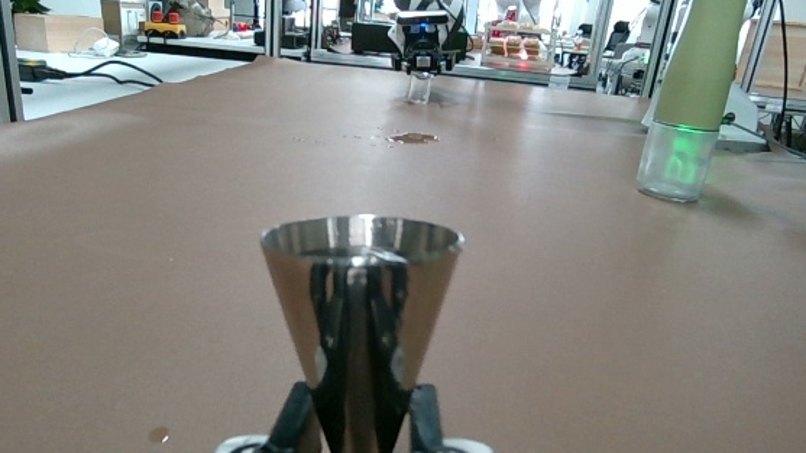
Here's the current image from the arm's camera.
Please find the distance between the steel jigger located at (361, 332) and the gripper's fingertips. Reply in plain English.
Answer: Close to 6.5 centimetres.
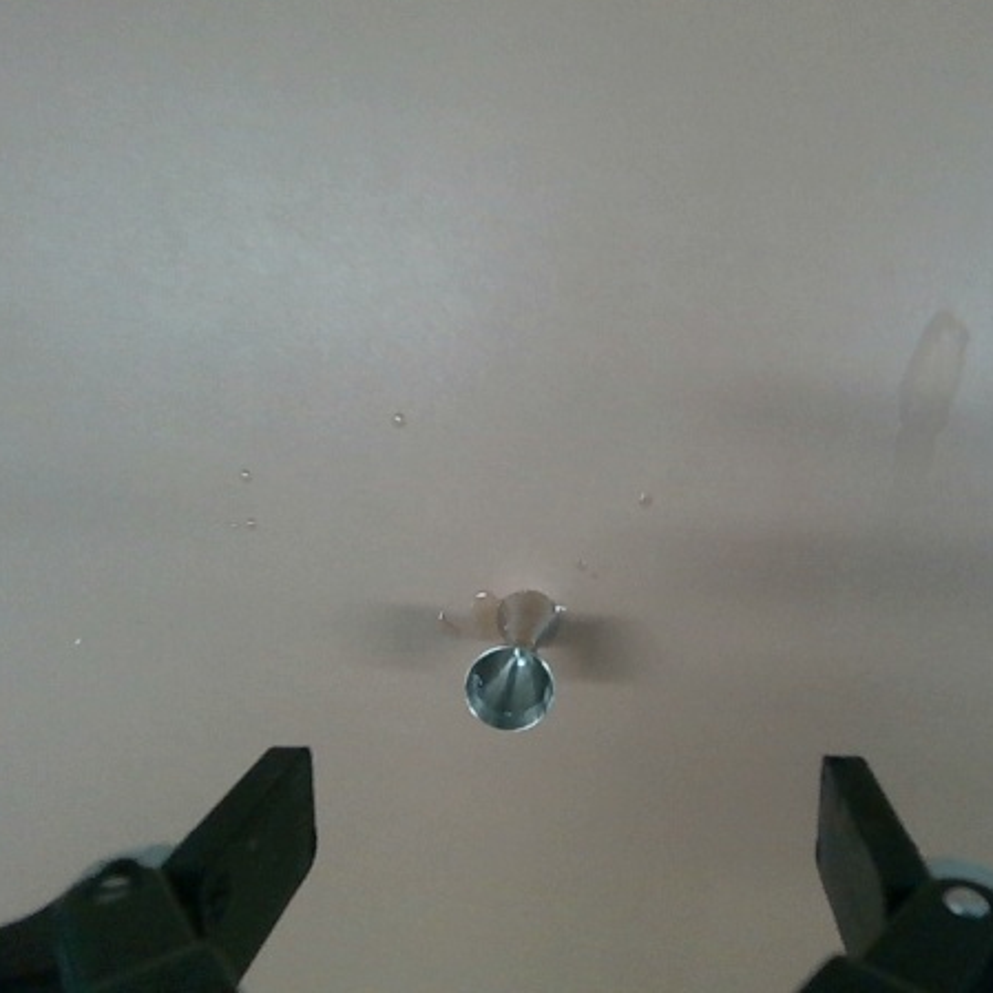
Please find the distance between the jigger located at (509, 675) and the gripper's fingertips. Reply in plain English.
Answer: Close to 30.9 centimetres.
